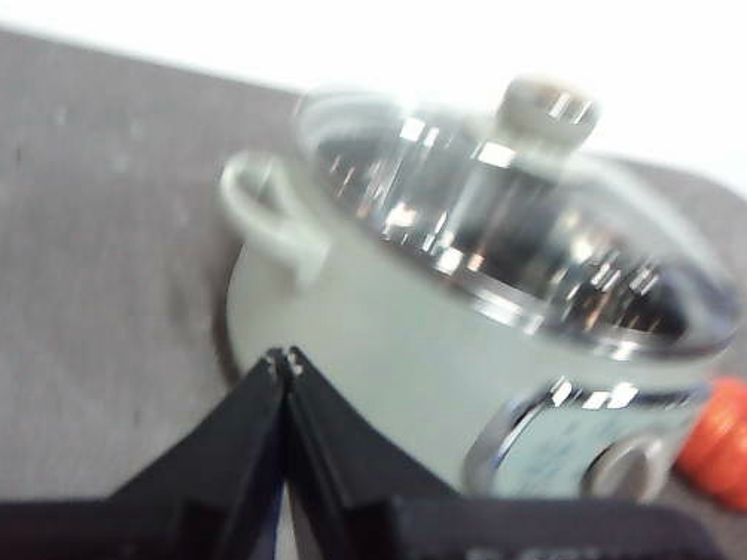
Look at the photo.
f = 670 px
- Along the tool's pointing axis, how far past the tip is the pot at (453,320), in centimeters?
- I'd say 11.7 cm.
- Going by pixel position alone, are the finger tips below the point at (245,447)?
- No.
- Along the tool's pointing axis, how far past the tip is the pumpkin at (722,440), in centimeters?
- I'd say 22.1 cm.
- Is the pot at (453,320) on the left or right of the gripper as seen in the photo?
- Looks like right.
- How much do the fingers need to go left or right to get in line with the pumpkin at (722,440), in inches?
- 10.3 in to the right, roughly.
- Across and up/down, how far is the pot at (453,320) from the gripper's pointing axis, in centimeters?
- The gripper should go 6.5 cm to the right and 5.1 cm down.
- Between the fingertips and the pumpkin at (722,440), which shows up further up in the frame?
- The fingertips are further up in the frame.
